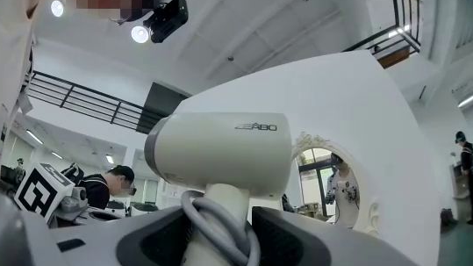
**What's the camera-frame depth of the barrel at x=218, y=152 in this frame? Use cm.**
I'd say 8.7 centimeters.

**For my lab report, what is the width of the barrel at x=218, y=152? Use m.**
About 0.051 meters across.

